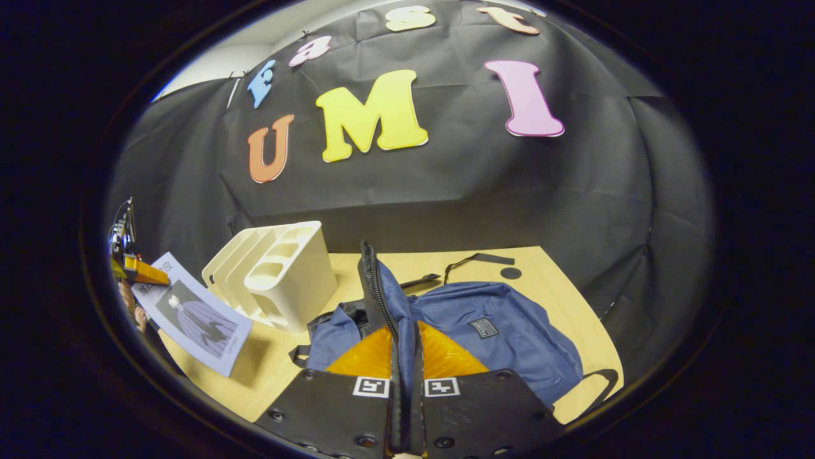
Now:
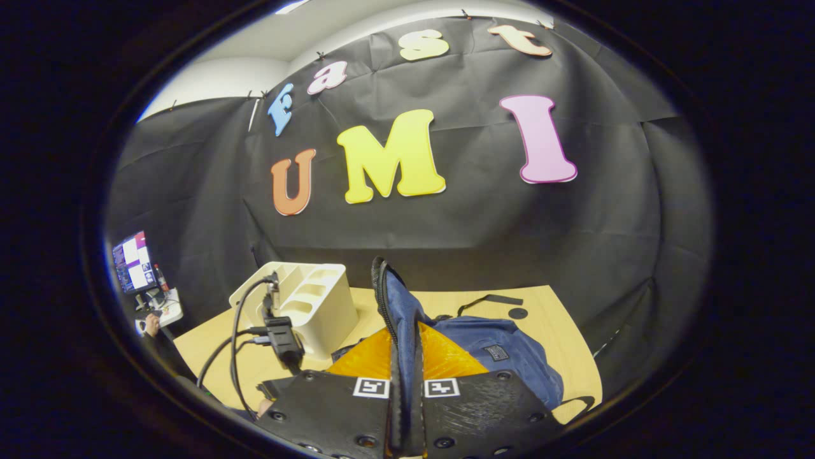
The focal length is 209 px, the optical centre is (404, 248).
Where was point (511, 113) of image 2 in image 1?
[496, 74]
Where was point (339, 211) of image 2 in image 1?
[316, 172]
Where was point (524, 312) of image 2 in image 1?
[518, 272]
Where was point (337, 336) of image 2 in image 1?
[314, 305]
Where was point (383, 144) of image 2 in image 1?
[363, 102]
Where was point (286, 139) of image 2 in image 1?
[264, 110]
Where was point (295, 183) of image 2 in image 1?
[271, 149]
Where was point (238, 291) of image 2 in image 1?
[210, 264]
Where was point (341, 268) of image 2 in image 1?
[316, 224]
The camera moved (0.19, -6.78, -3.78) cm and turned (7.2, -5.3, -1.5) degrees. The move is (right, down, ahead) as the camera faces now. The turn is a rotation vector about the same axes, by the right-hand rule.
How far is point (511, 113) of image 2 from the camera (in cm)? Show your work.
In image 1: (496, 74)
Lens distortion: too large to triangulate
Depth ~ 40.4 cm
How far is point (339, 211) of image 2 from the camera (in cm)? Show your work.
In image 1: (316, 172)
Lens distortion: too large to triangulate
Depth ~ 71.3 cm
